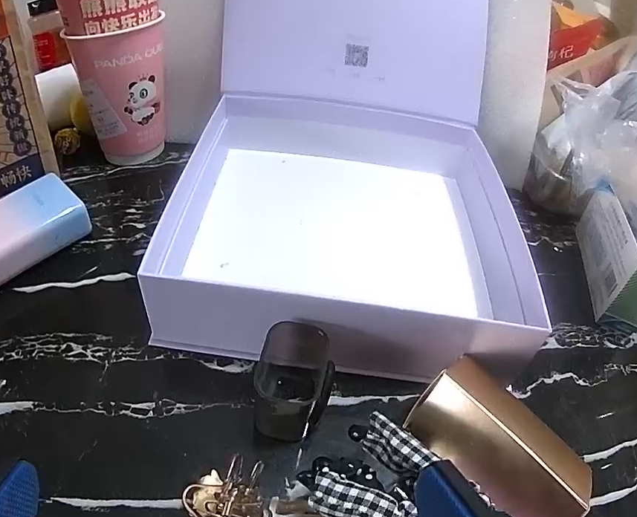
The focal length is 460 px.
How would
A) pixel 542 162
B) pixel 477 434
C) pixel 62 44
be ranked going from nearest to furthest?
pixel 477 434 → pixel 542 162 → pixel 62 44

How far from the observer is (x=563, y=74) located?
0.369m

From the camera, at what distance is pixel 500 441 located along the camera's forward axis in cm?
18.7

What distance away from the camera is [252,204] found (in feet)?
1.165

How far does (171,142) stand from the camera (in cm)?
42.1

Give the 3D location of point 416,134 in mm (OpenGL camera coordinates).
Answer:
(90, 112, -393)

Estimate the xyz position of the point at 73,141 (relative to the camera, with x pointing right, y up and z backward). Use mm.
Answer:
(-232, 124, -391)

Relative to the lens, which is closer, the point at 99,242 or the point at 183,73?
the point at 99,242

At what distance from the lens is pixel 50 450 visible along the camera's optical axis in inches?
7.72

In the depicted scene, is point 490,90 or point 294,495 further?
point 490,90

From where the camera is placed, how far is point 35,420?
0.678 ft

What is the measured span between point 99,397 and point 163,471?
0.060 m

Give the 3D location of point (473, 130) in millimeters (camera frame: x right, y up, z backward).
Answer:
(142, 116, -382)

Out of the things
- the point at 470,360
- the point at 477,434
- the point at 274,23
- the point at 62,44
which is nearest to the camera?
the point at 477,434

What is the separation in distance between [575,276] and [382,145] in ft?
0.675

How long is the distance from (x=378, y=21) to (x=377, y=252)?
0.654 ft

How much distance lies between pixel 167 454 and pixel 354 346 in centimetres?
11.4

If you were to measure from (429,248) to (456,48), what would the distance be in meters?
0.180

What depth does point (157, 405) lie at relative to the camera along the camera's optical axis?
0.228 metres

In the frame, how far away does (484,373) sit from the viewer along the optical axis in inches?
8.87

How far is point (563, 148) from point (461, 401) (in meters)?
0.284

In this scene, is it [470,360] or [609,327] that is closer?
[470,360]

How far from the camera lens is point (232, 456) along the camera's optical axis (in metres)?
0.214
